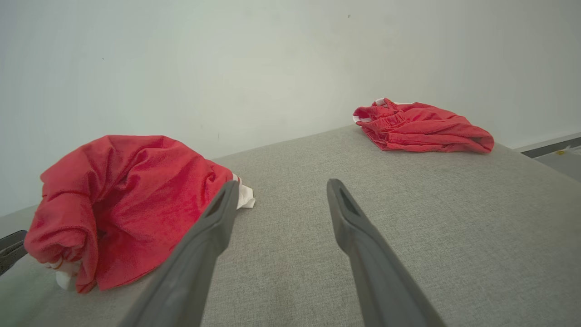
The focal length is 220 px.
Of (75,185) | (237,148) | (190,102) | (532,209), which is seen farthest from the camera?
(237,148)

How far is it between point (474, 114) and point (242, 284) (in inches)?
30.90

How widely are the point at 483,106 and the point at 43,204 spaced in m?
0.919

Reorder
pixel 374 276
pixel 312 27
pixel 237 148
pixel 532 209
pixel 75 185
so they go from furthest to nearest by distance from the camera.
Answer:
pixel 237 148, pixel 312 27, pixel 532 209, pixel 75 185, pixel 374 276

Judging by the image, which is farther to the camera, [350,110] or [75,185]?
[350,110]

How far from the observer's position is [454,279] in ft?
0.546

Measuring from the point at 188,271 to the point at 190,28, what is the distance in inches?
23.43

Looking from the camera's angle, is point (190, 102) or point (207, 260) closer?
point (207, 260)

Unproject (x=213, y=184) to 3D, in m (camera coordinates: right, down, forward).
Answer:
(-0.083, 0.005, 0.239)

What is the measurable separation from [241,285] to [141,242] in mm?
107

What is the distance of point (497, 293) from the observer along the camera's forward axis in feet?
0.498

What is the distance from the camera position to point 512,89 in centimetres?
60.7

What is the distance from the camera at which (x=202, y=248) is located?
73mm

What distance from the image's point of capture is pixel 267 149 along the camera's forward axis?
0.446 m

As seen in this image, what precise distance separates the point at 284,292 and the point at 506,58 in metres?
0.819

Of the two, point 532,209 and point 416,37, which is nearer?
point 532,209

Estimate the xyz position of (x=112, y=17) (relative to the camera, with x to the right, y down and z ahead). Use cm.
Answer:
(-39.3, -35.7, 46.3)

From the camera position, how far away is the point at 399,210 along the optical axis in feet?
0.759

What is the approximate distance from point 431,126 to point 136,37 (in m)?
0.626

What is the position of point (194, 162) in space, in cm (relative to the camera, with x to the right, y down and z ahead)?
(-10.8, -2.0, 24.6)

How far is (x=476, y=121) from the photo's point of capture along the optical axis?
25.44 inches

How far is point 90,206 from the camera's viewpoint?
18.3 cm

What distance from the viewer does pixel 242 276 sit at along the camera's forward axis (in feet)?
0.666
